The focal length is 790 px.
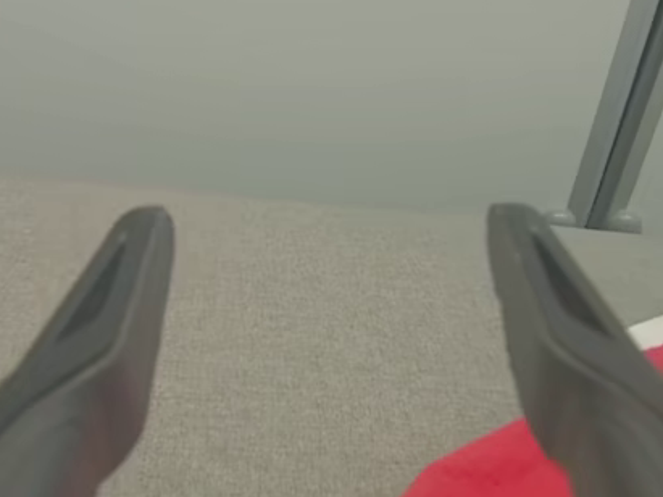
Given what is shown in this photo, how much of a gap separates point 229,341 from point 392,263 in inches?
4.41

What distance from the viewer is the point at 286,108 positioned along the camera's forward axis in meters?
0.715

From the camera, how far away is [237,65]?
0.690m

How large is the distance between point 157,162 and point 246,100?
101 millimetres

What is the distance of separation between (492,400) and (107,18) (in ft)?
1.633

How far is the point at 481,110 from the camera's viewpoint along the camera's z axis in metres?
0.734

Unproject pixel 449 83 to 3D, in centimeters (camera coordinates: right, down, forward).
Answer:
(10.9, -15.3, 71.8)

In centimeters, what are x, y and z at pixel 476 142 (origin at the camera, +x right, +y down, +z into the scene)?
(14.0, -10.2, 75.1)

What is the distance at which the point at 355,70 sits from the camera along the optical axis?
70.2 centimetres

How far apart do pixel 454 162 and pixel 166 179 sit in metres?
0.274

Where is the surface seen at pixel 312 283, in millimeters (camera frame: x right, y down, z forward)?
(-9, 16, 379)

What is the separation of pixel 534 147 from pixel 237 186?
0.949 ft

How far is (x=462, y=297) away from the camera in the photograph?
1.262 feet

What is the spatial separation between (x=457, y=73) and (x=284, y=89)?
0.159 meters

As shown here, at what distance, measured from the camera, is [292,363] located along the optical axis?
1.055 feet

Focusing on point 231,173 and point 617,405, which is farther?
point 231,173

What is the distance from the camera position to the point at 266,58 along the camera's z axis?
2.264ft

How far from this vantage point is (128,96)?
0.694m

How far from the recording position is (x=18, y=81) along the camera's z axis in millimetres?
677
